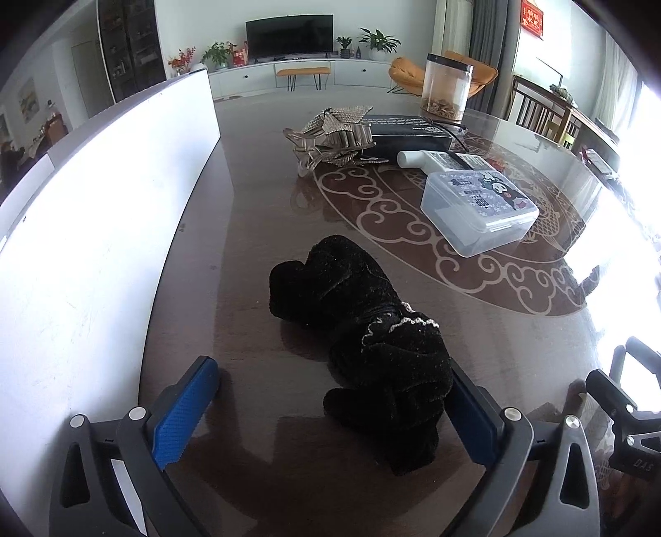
point [457, 313]/point [333, 215] farther from lens:
Point [333, 215]
point [333, 215] to point [457, 313] straight line:
10.5 cm
depth reading for point [221, 442]:
9.4 cm
point [226, 294] camera range:
13.9 cm
sensor-to-point [296, 300] distance:
10.6 cm
real distance point [439, 481] to point [226, 294]:
14.9 cm
3D distance between point [221, 442] and point [296, 300]:
7.6 cm
